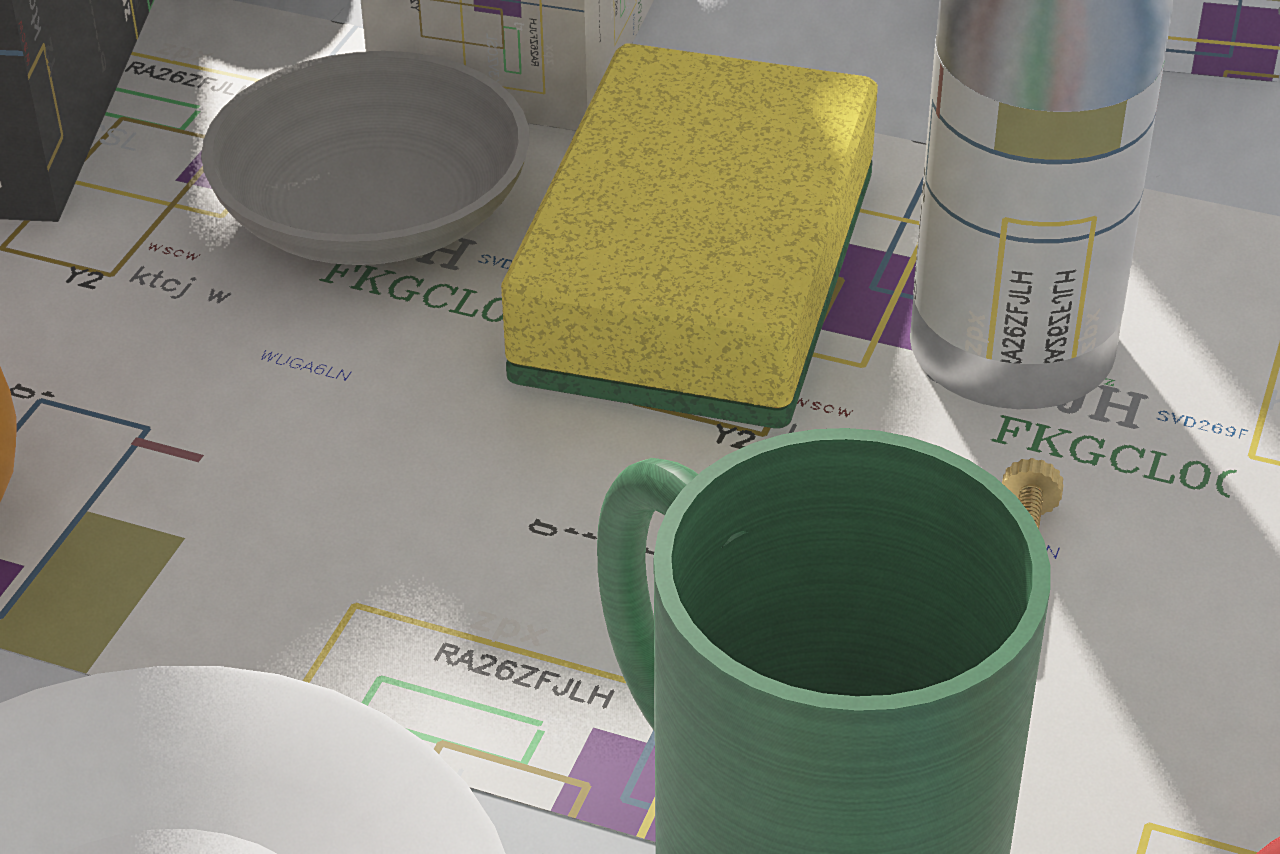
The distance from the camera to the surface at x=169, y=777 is 19.9 inches.
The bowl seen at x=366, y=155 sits 26.8 inches from the camera.
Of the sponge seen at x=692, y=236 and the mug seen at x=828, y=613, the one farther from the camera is the sponge.
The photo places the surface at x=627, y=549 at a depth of 18.6 inches.
